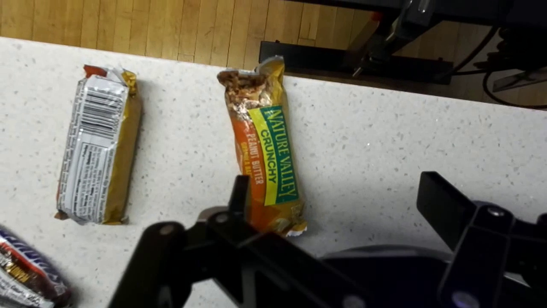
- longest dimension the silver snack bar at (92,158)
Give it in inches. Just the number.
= 4
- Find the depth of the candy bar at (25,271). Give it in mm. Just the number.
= 233
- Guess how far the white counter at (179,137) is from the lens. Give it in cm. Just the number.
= 24
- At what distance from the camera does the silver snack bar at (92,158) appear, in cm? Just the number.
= 22
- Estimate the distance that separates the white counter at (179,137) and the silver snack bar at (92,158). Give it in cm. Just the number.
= 6
